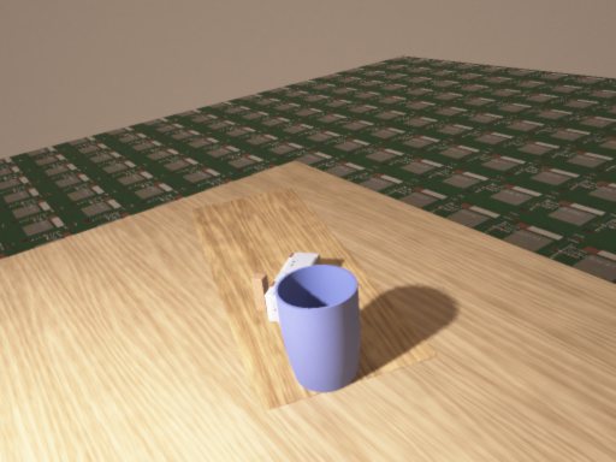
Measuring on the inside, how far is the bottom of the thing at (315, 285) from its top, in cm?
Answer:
11.5cm
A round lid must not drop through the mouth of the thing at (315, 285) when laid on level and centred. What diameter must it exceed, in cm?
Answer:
8.7cm
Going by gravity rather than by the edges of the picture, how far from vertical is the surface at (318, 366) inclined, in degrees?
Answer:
5°
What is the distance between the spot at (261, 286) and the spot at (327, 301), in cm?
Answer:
13.4cm
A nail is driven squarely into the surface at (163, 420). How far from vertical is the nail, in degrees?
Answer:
0°
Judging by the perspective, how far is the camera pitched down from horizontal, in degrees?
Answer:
26°
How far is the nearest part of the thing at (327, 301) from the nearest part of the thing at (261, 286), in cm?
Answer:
11.1cm
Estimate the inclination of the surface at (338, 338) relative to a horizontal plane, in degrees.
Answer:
88°
